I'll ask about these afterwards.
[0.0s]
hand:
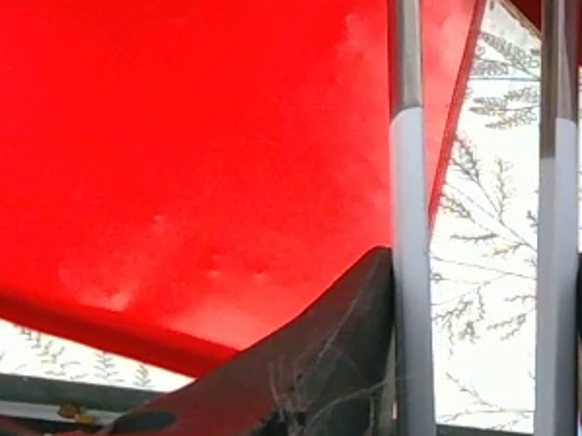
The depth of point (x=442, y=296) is 32.3 cm.
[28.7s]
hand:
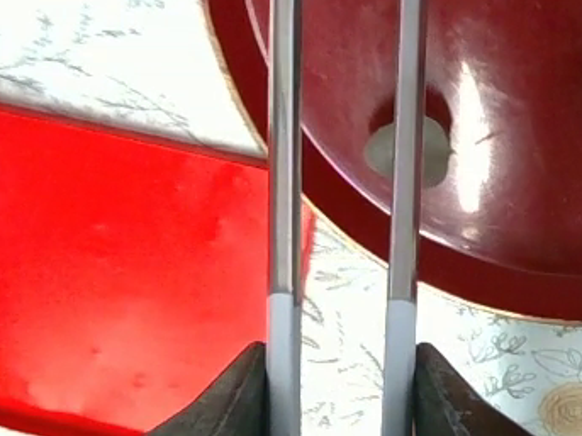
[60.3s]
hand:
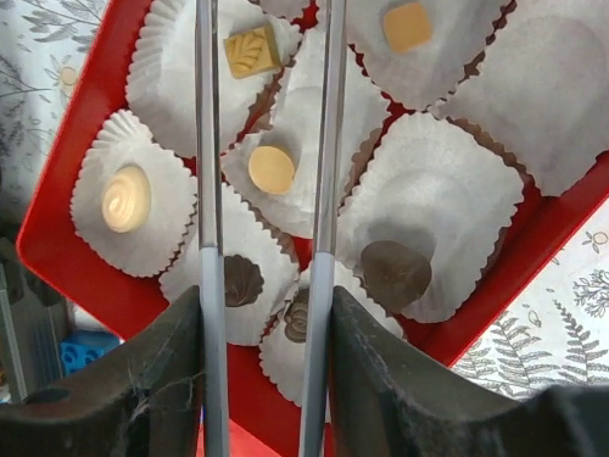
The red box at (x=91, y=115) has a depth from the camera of 24.7 cm.
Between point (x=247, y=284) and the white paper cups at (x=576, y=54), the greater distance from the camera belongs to point (x=247, y=284).
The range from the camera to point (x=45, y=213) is 26.3 cm.
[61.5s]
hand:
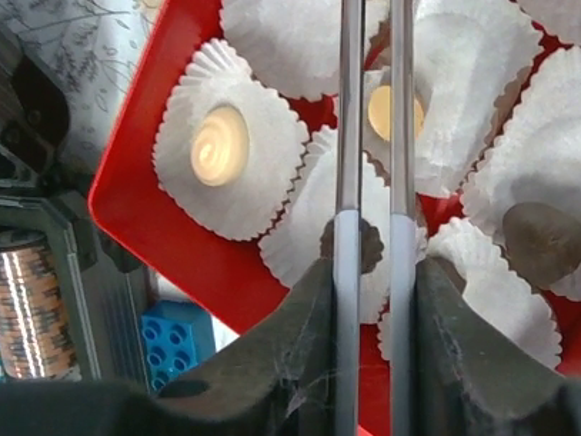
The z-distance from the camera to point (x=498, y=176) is 24.4 cm.
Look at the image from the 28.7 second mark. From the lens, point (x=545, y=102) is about 28.9 cm away.
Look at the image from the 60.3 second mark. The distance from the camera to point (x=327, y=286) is 12.5 cm.
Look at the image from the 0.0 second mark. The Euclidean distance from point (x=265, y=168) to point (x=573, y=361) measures 21.2 cm.
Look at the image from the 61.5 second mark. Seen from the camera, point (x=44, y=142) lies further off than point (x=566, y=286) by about 4.7 cm.
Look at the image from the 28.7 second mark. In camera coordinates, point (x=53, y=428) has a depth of 43.7 cm.
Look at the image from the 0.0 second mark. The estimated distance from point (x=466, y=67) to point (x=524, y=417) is 14.9 cm.
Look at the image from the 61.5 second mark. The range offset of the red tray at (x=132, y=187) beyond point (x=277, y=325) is 18.9 cm.
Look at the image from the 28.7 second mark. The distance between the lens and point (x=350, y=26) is 29.3 cm.
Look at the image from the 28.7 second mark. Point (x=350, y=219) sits 31.3 cm from the camera.
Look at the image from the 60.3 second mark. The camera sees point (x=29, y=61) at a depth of 29.5 cm.
